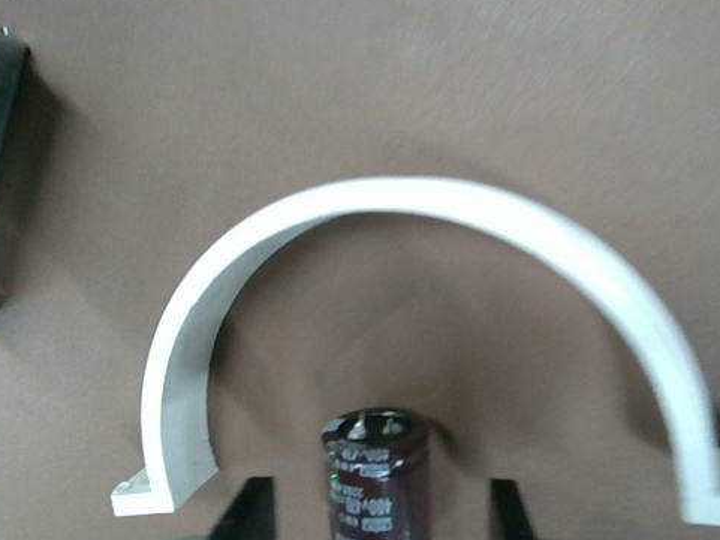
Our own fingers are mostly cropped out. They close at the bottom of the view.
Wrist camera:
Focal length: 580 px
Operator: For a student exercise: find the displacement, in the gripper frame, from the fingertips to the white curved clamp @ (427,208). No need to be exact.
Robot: Right by 13 millimetres, up by 87 millimetres, back by 21 millimetres.
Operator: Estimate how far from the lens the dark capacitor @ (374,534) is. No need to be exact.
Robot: 150 millimetres.
